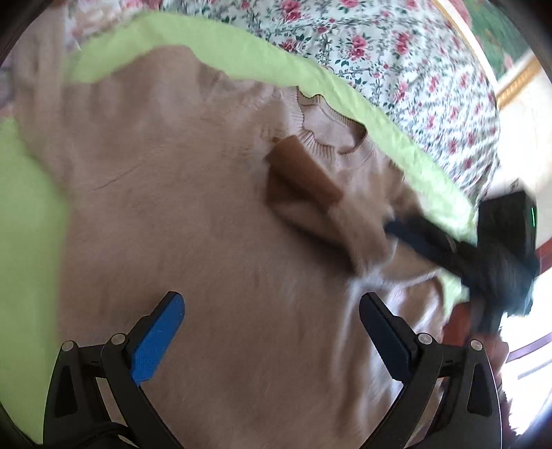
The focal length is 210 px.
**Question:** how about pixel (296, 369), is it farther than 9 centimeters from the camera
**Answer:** yes

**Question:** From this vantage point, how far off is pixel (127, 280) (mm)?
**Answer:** 103 millimeters

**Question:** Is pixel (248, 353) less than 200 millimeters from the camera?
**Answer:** yes

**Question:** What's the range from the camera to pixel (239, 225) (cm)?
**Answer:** 16.1 centimeters

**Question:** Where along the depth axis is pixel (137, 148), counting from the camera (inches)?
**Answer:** 5.3 inches

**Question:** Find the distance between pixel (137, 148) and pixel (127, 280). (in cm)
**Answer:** 10.2 centimeters

